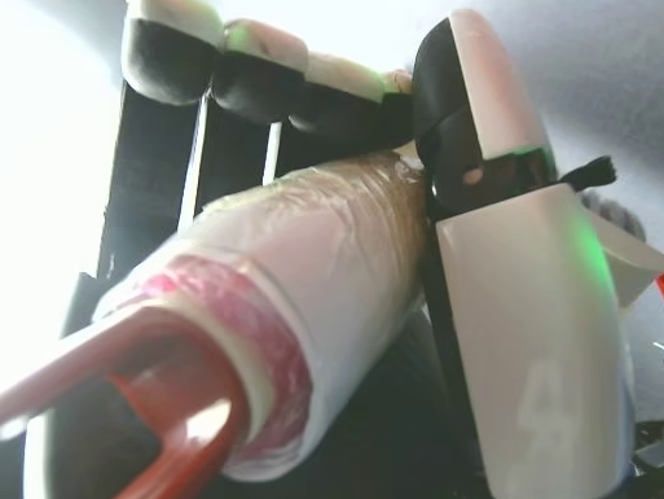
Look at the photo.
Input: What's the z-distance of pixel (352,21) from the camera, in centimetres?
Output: 24.3
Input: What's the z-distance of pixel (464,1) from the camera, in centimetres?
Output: 18.9
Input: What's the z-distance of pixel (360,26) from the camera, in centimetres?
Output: 24.2
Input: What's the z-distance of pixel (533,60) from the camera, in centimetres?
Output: 19.0
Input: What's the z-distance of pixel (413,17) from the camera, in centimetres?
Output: 21.4
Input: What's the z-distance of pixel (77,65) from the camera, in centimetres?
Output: 32.0
